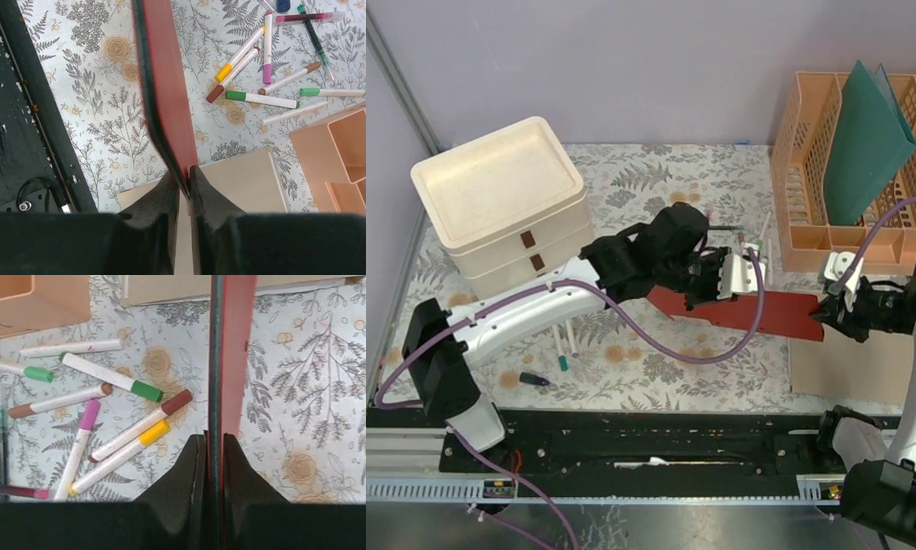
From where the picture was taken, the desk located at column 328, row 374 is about 34.7 centimeters away.
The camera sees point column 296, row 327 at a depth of 35.9 centimeters.
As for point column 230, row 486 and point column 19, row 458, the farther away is point column 19, row 458.
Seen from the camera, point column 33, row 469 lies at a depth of 44.8 centimeters.
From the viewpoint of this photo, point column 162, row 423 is 39.1 centimeters away.
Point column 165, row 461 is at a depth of 39.6 centimeters.
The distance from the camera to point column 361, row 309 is 34.0 centimeters.
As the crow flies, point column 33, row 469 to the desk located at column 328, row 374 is 32.0 centimeters.
